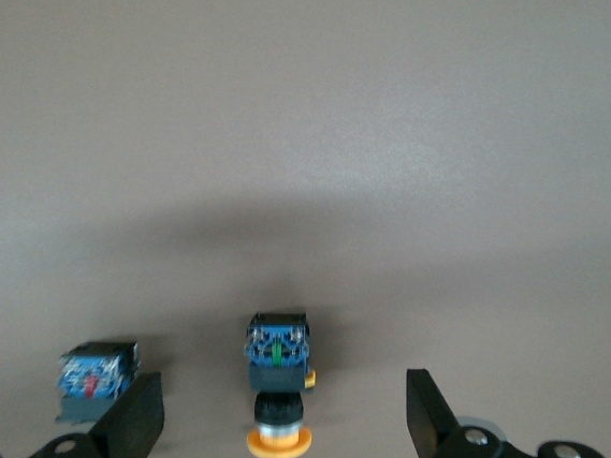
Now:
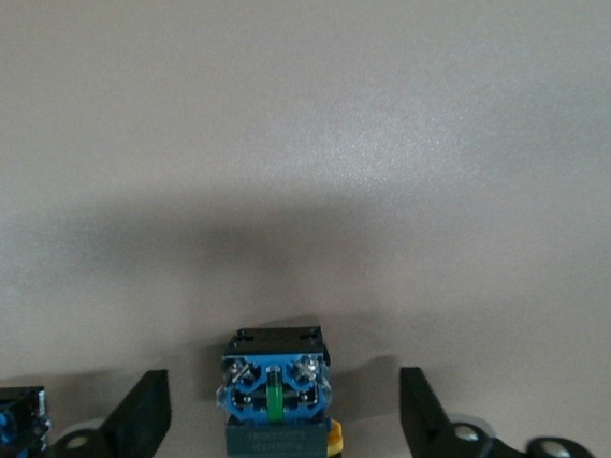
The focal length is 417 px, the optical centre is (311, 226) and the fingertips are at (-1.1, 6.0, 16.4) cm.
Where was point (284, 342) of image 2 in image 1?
[283, 320]
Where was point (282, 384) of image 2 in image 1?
[281, 344]
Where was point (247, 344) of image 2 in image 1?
[262, 321]
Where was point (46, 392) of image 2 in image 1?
[138, 345]
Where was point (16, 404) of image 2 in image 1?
[125, 350]
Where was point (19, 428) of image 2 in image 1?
[128, 363]
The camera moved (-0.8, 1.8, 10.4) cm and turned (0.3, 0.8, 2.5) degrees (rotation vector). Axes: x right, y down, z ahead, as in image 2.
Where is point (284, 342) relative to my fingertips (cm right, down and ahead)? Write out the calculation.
Match in image 1: (283, 320)
Lens distortion: small, but there's too little parallax to triangulate reliably
Depth ≈ 14.7 cm
Right of the camera = (x - centre x) × depth / focal length = (284 - 311) × 14.7 / 417 = -1.0 cm
Down from the camera = (y - centre y) × depth / focal length = (342 - 226) × 14.7 / 417 = 4.1 cm
Offset = (right, down, depth) - fingertips = (-1.0, 4.1, 14.7) - (-1.1, 6.0, 16.4) = (0.1, -1.9, -1.7) cm
If I closed now, would that point be between the fingertips? no
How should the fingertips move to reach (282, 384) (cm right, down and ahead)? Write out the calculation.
Match in image 1: (281, 344)
Lens distortion: small
With the camera's turn undone = (281, 344) rotated by (-0.3, -0.8, -2.5) degrees = (280, 348)
Disparity in y = 348 - 384 = -36 px
Pixels from centre = 348 - 226 = 122 px
Depth = (focal length × move down - pixels from centre × move ahead) / disparity = (417 × 1.8 - 122 × 10.4) / (-36) = (750.6 - 1268.8) / (-36) = -518.2 / (-36) = 14.4 cm
Right of the camera = (x - centre x) × depth / focal length = (282 - 311) × 14.4 / 417 = -1.0 cm
Down from the camera = (y - centre y) × depth / focal length = (384 - 226) × 14.4 / 417 = 5.5 cm
Offset = (right, down, depth) - fingertips = (-1.0, 5.5, 14.4) - (-1.1, 6.0, 16.4) = (0.1, -0.5, -2.0) cm
If I closed now, would that point be between the fingertips? yes
